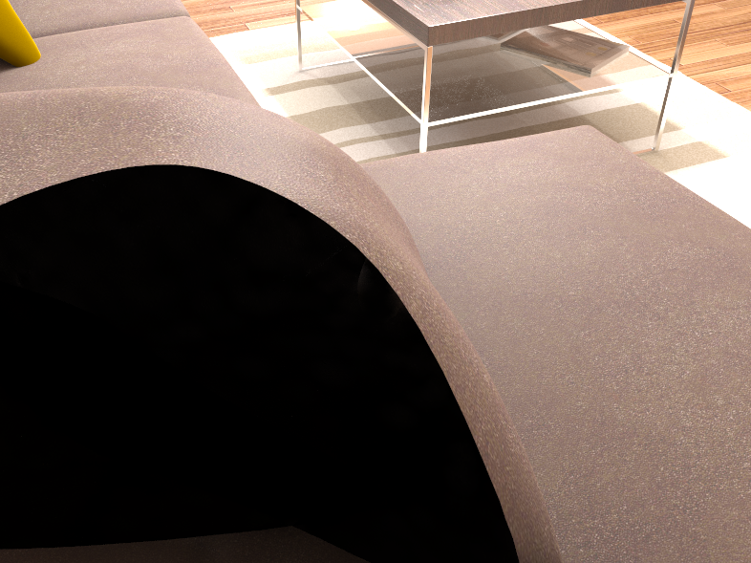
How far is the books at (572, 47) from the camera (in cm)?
279.7
